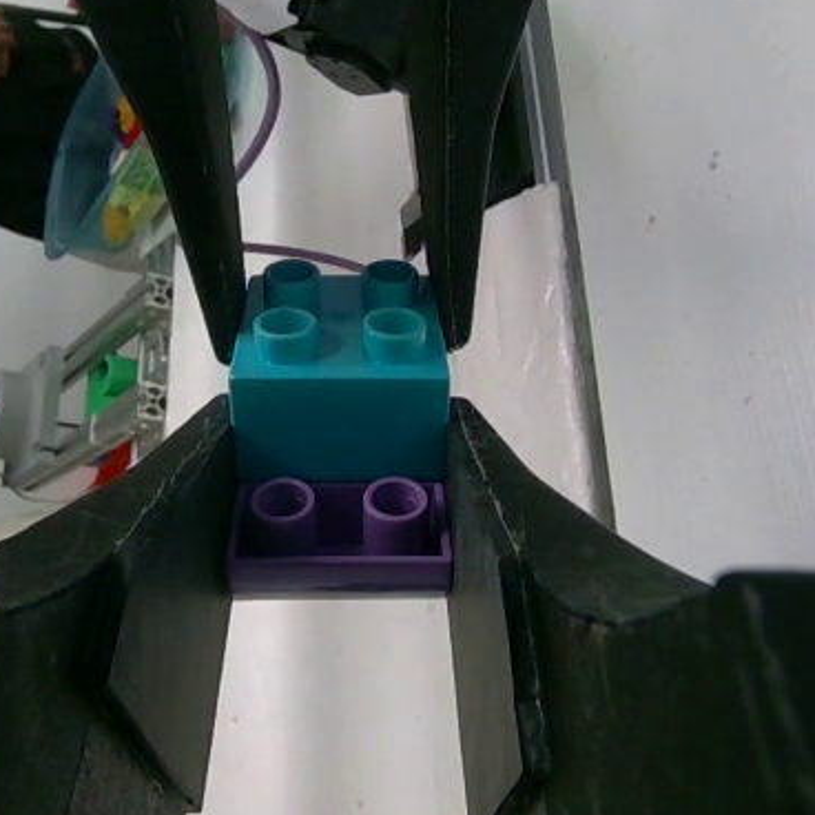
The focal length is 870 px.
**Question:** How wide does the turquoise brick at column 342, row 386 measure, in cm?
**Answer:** 3

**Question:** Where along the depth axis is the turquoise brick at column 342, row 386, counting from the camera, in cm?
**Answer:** 12

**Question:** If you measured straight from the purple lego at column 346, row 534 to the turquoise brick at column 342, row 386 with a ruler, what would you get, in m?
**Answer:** 0.02

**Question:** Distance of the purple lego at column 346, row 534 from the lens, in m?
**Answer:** 0.13

